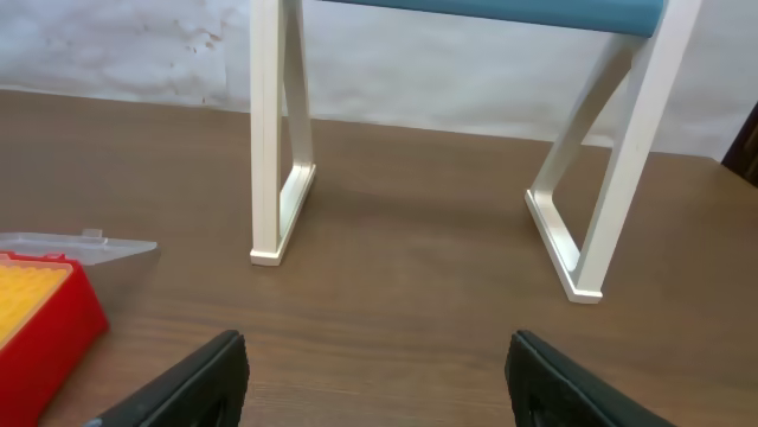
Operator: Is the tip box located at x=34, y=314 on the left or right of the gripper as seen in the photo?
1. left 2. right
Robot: 1.
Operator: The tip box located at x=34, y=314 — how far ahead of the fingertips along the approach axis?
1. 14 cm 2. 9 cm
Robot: 2.
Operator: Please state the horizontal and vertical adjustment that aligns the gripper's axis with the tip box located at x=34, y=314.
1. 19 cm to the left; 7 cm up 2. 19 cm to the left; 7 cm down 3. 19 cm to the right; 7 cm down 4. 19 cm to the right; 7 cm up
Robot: 2.
